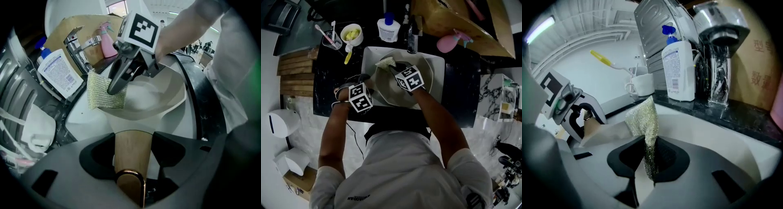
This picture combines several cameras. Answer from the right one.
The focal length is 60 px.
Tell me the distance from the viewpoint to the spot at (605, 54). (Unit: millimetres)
Somewhere near 1274 millimetres.
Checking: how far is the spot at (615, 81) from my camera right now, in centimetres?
165.3 centimetres from the camera.
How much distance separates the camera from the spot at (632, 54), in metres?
That's 1.684 metres.
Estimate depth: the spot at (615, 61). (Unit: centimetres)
Looks like 148.7 centimetres.
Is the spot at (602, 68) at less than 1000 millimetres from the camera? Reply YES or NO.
NO
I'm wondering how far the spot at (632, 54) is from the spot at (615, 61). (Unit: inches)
About 24.1 inches apart.
